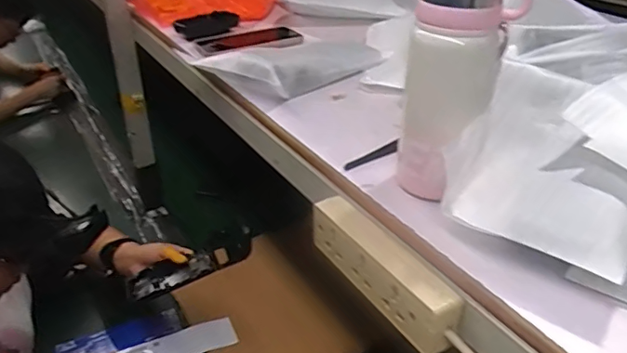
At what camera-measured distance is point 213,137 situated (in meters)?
1.28

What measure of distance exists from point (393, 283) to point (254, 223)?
3.443ft

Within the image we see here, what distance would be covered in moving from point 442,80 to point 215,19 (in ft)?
2.01

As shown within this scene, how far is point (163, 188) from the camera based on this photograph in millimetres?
1396

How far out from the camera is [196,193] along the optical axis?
4.645 feet

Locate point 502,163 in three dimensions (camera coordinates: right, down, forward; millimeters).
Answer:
(168, -12, 480)

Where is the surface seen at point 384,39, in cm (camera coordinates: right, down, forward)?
(12.2, -23.4, 92.4)

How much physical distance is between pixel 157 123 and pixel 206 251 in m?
0.38

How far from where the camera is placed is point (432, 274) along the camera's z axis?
43.6cm

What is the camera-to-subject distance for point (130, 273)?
0.98 m

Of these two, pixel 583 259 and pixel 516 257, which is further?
pixel 516 257

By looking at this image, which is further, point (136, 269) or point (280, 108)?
point (136, 269)

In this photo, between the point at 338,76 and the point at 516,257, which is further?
the point at 338,76

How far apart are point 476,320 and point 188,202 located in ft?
3.64

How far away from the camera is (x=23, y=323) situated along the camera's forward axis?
3.166 feet

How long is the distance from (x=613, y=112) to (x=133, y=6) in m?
0.91

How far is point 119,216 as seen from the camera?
4.318 ft

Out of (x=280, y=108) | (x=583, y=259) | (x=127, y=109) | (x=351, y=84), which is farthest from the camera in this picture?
(x=127, y=109)

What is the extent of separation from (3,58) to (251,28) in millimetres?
1838

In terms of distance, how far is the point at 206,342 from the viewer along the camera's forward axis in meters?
0.96

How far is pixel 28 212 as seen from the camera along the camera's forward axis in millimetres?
732

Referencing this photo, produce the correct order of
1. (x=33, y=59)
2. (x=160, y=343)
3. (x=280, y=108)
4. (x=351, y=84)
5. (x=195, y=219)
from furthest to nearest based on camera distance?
(x=33, y=59), (x=195, y=219), (x=160, y=343), (x=351, y=84), (x=280, y=108)

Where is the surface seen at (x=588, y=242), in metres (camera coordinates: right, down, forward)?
(0.197, 0.048, 0.388)
